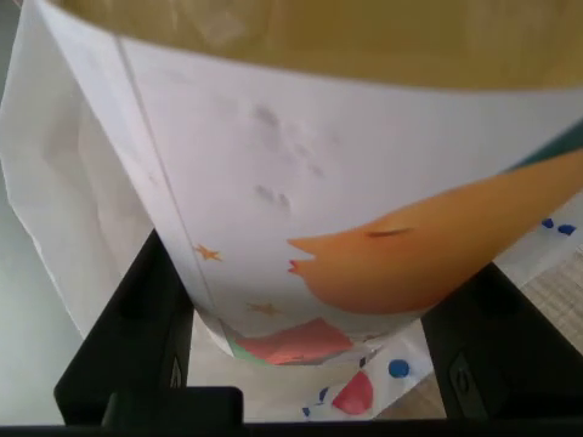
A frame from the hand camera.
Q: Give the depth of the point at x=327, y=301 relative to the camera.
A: 0.076 metres
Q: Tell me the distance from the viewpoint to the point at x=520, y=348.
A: 0.078 metres
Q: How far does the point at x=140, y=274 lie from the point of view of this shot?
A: 0.088 metres
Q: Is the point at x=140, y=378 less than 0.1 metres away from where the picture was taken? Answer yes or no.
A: Yes
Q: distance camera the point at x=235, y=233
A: 0.060 metres
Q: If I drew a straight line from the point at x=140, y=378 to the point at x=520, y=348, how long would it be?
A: 0.072 metres
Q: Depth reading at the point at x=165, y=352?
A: 0.076 metres
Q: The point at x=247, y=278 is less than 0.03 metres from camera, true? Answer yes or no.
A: No
